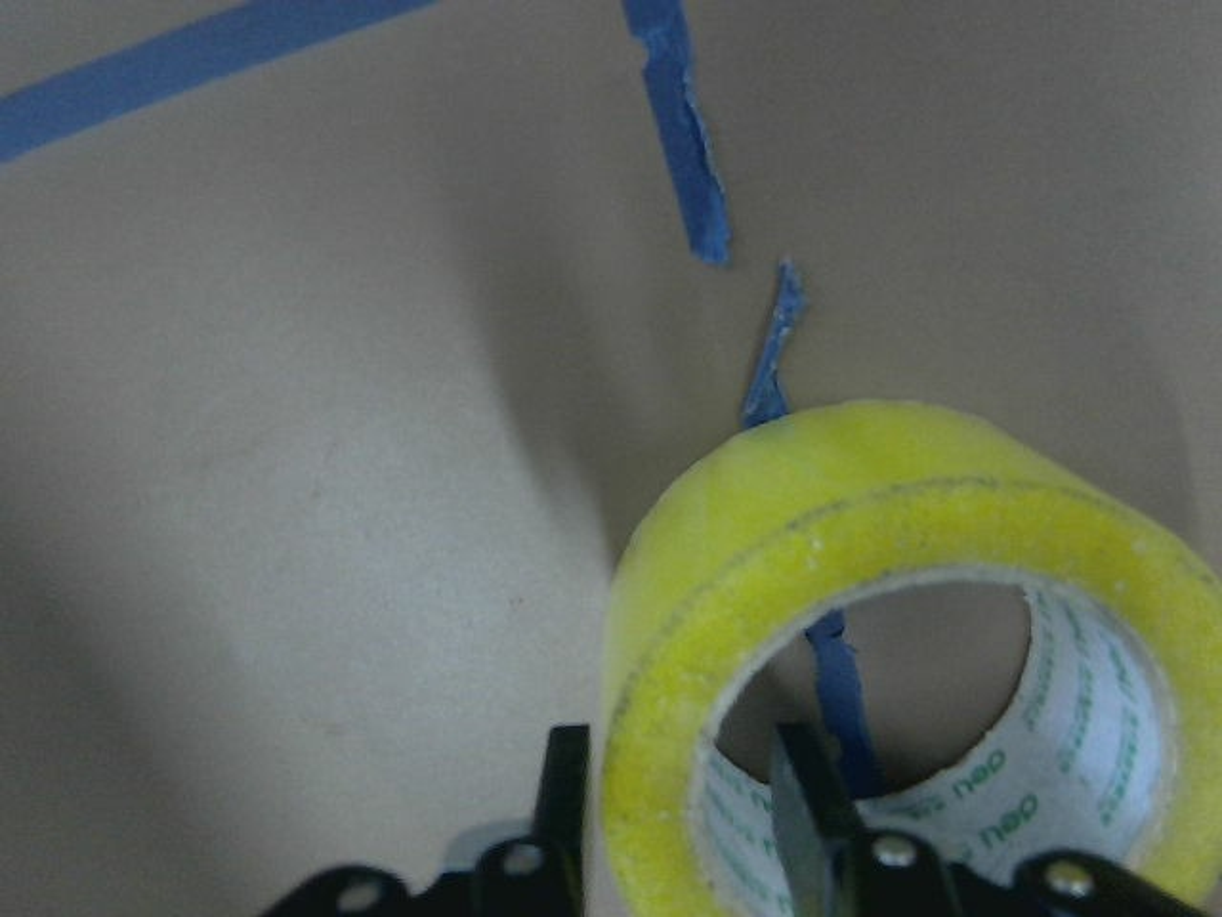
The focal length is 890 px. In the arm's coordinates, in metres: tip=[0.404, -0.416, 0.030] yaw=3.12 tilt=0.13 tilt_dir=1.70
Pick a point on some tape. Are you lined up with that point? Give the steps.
Tape: at (833, 507)
Where the gripper would land: (680, 780)
Gap right in the picture ≈ 0.021 m
Gap up in the picture ≈ 0.056 m
Picture right, in the arm's axes = (cos(yaw), sin(yaw)) = (cos(3.12), sin(3.12)) = (-1.000, 0.022)
Picture up, in the arm's axes = (-sin(yaw), cos(yaw)) = (-0.022, -1.000)
Move = gap right × picture right + gap up × picture up = 0.021 × (-1.000, 0.022) + 0.056 × (-0.022, -1.000) = (-0.022, -0.056) m
New position = tip + move = (0.404, -0.416) + (-0.022, -0.056) = (0.382, -0.472) m
Length of the move = √((-0.022)² + (-0.056)²) = 0.060 m
Lined up (within 0.02 m)? 0.060 ≥ 0.02, so no
